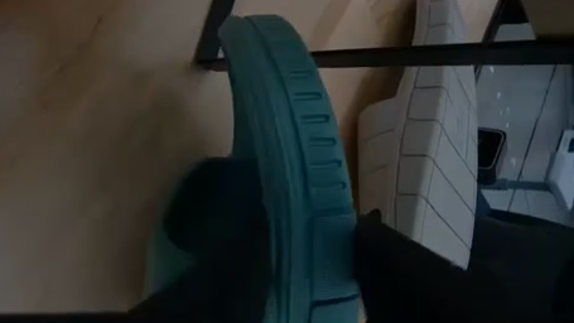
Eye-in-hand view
Say whether the spot at pixel (0, 234) is located less than 100 mm from the camera that shot this.

Nope

Say which is nearer to the lens: the spot at pixel (114, 47) or the spot at pixel (382, 155).

The nearer one is the spot at pixel (114, 47).

What's the distance to the spot at pixel (390, 255) from the camera position? [millimetres]

The spot at pixel (390, 255) sits about 80 mm away.

Quick one: depth of the spot at pixel (347, 0)? [millimetres]

I'd estimate 281 mm.

Of the spot at pixel (437, 165) and the spot at pixel (302, 63), which one is farther from the camera?

Farther: the spot at pixel (437, 165)

how far between the spot at pixel (302, 63) and the spot at pixel (0, 234)
[millimetres]

126 mm or so.

Judging from the image, how far is the spot at pixel (390, 255) from the spot at pixel (347, 0)? [millimetres]

~239 mm

